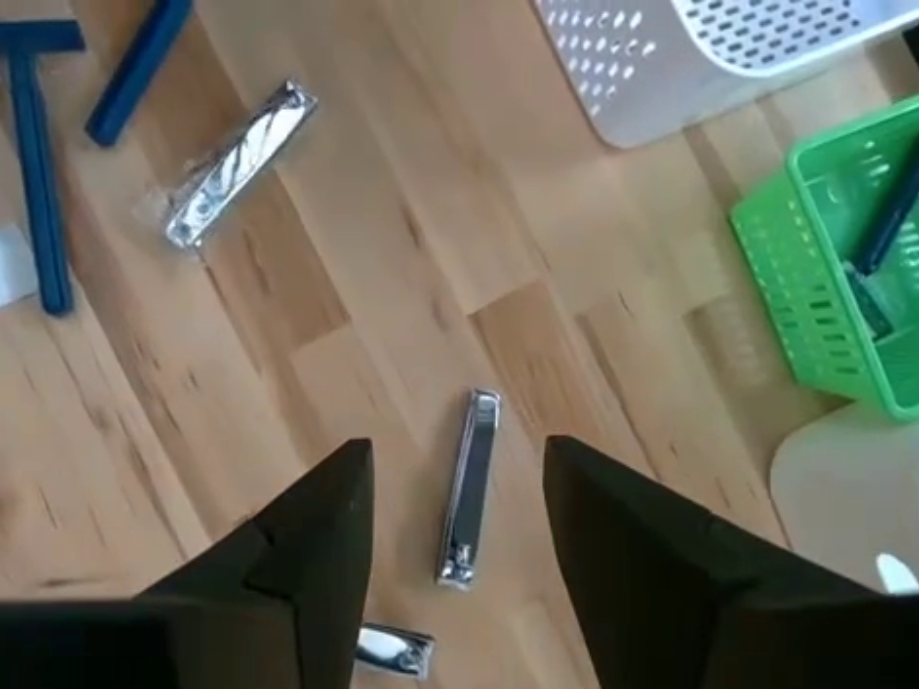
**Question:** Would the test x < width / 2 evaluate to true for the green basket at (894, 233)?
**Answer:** no

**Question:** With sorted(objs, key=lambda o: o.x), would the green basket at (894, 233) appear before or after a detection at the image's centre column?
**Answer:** after

